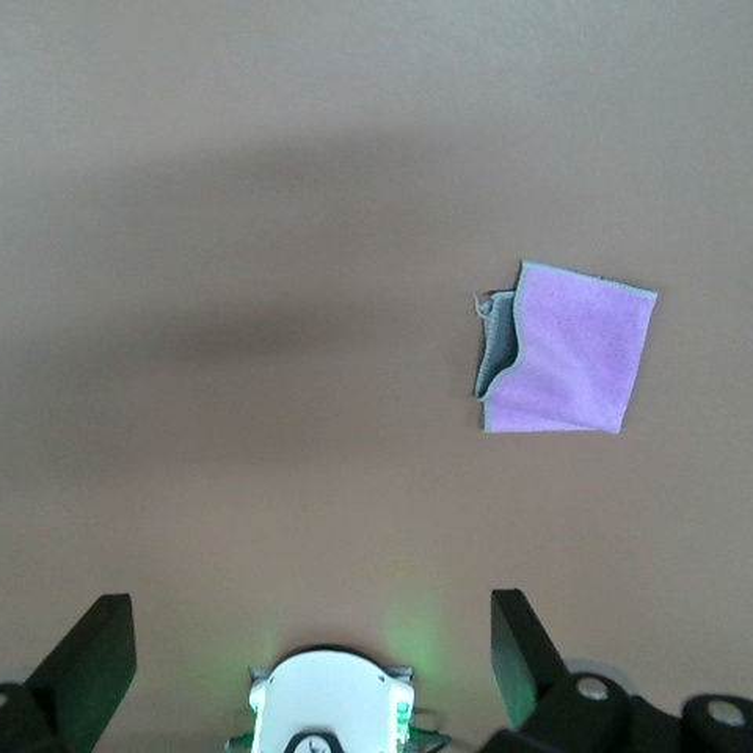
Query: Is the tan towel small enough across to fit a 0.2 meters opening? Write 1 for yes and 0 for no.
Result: No tan towel in view, so I can't say.
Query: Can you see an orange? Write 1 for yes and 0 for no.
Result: 0
Query: Does the towel surpass 0.06 meters in width? Write 1 for yes and 0 for no.
Result: 1
